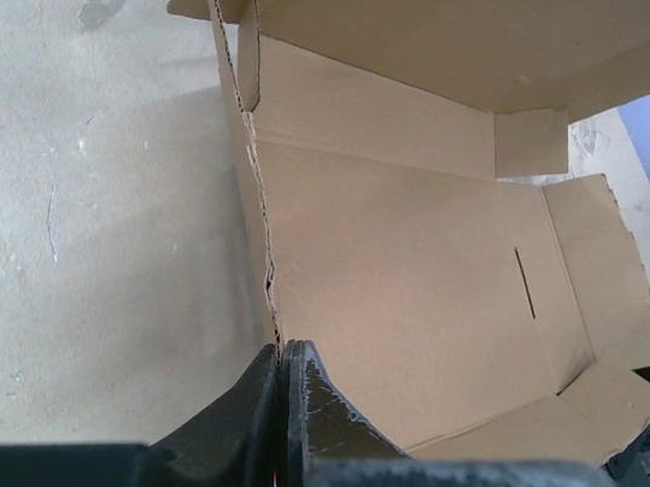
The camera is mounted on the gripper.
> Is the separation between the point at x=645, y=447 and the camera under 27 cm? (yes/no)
no
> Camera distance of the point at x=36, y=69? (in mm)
I'd say 252 mm.
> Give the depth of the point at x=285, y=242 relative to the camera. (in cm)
The camera is 28 cm from the point at x=285, y=242.
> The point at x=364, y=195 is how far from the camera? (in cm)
It's 33 cm away.
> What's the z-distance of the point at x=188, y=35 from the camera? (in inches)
The camera is 12 in from the point at x=188, y=35.
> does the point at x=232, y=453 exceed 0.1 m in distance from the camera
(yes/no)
no
